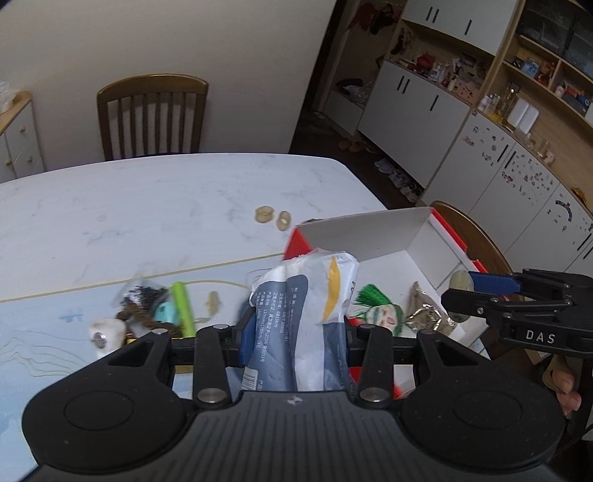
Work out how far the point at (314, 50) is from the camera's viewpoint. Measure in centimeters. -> 107 cm
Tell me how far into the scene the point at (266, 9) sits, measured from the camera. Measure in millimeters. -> 824 mm
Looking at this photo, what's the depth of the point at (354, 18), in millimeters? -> 2097 mm
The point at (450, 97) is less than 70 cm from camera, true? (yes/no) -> no
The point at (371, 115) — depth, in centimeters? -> 234 cm
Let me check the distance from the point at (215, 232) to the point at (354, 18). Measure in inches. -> 117 in
